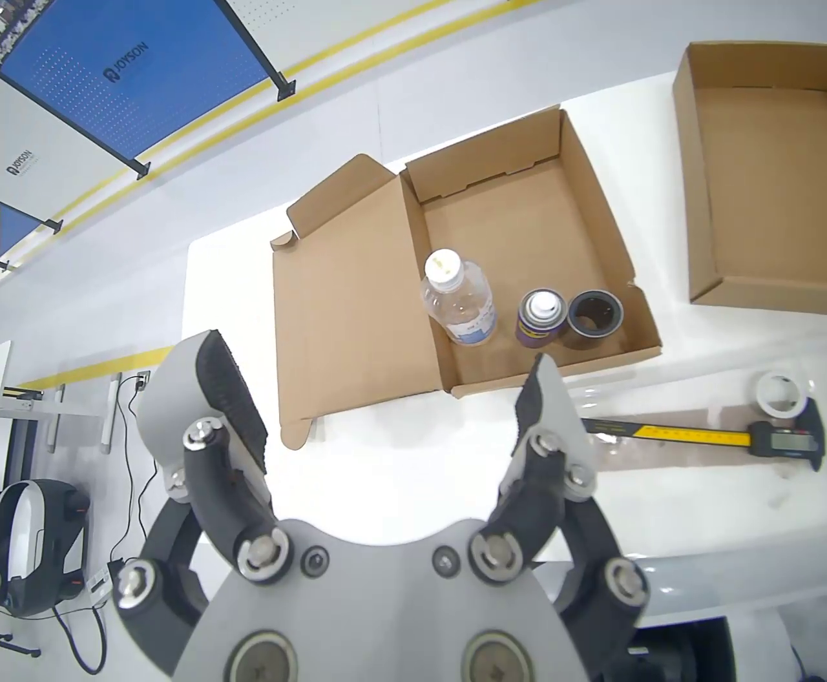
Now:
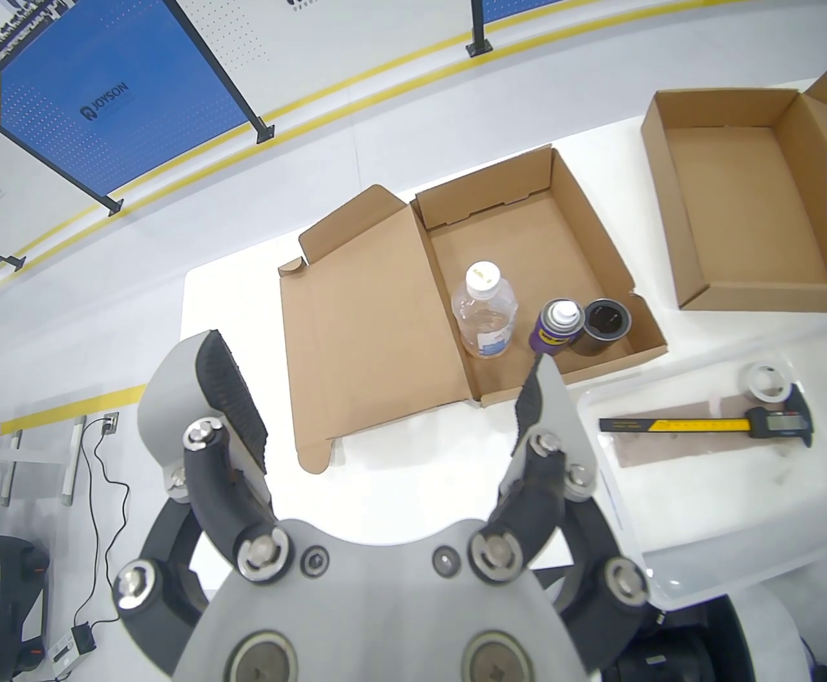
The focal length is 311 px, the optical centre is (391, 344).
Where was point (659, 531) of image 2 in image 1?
[630, 540]
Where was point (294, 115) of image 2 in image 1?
[317, 68]
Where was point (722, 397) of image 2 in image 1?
[724, 406]
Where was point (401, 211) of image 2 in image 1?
[390, 182]
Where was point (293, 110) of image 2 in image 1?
[316, 63]
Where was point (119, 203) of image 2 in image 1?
[146, 166]
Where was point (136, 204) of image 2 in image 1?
[163, 167]
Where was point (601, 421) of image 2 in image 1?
[583, 421]
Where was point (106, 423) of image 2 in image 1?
[139, 381]
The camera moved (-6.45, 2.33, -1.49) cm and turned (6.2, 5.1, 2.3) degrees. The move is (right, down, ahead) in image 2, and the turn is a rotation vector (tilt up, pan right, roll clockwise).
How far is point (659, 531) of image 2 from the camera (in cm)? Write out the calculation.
Match in image 1: (630, 540)
Lens distortion: too large to triangulate
Depth ≈ 32.4 cm
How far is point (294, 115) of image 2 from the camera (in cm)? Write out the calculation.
Match in image 1: (317, 68)
Lens distortion: too large to triangulate
Depth ≈ 206.5 cm
